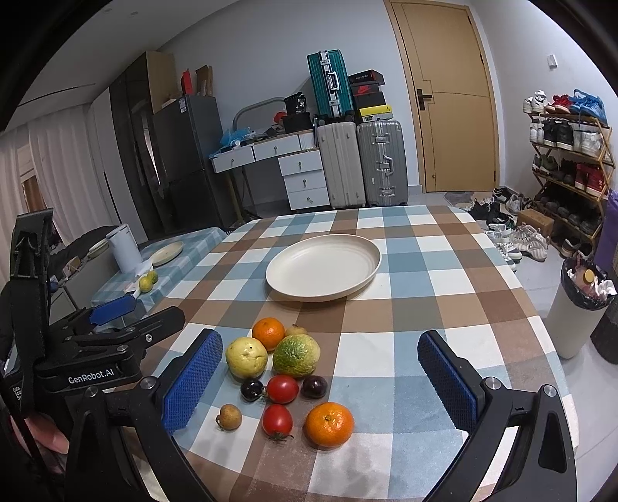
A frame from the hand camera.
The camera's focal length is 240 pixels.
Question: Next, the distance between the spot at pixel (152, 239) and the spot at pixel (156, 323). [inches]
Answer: 130.9 inches.

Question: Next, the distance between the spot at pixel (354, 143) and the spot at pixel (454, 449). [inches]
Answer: 75.2 inches.

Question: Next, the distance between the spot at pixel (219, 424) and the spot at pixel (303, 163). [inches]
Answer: 75.8 inches.

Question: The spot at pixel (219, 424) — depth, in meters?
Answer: 0.194 meters.

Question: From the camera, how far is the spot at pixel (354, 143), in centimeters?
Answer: 166.6 centimeters.

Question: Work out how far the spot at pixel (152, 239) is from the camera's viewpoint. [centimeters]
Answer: 262.3 centimeters.

